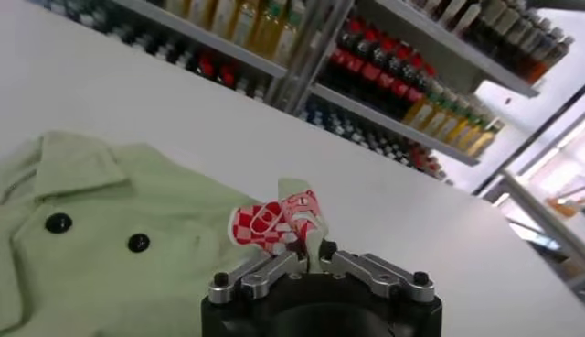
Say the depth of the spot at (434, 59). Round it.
1.43 m
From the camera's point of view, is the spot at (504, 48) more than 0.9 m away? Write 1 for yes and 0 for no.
1
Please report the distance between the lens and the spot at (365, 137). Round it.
1.39 m
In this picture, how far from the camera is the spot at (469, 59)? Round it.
1.12 m
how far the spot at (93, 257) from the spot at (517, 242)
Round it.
0.81 m
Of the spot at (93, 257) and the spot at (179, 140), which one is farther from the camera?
the spot at (179, 140)
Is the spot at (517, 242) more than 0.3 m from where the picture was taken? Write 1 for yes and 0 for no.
1
